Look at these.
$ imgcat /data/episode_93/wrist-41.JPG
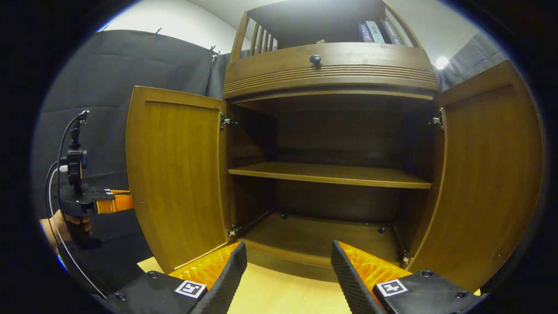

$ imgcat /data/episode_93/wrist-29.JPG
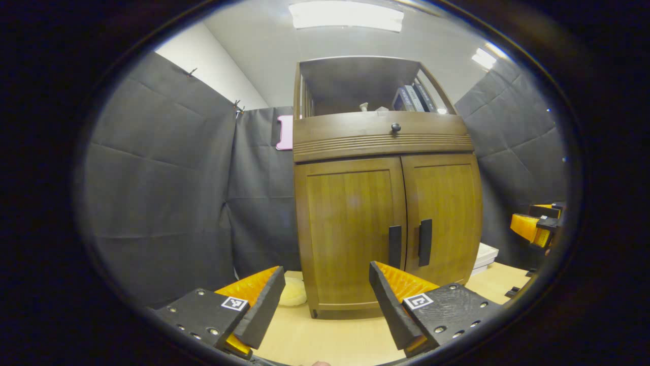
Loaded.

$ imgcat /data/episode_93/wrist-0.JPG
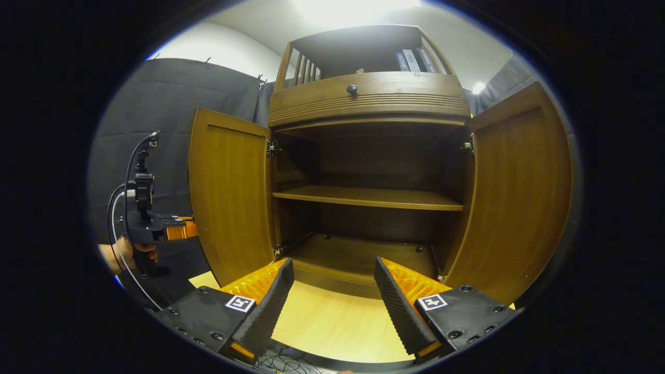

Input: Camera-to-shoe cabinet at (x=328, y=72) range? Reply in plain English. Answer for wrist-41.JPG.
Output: It's roughly 35.6 cm from the lens.
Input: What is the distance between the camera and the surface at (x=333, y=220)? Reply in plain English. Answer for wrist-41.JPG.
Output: I'd estimate 71.3 cm.
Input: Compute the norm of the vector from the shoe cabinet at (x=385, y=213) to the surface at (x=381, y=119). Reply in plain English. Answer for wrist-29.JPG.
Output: About 22.3 cm apart.
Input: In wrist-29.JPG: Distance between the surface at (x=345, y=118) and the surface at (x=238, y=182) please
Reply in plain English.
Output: roughly 81.9 cm
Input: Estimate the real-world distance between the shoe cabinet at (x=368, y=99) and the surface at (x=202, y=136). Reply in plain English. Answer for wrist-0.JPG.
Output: It comes to 41.2 cm.
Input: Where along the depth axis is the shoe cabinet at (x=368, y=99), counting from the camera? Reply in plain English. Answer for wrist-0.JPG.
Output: The depth is 35.0 cm.
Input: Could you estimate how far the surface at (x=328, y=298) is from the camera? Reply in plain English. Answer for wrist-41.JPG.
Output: Roughly 32.1 cm.
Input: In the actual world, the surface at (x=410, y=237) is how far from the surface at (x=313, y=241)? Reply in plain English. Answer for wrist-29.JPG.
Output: Around 19.7 cm.
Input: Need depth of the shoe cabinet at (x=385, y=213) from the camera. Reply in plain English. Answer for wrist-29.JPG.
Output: I'd estimate 29.6 cm.
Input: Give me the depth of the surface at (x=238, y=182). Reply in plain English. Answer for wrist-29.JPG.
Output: I'd say 89.1 cm.
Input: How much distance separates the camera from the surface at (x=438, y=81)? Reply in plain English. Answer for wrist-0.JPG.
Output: Maybe 26.1 cm.
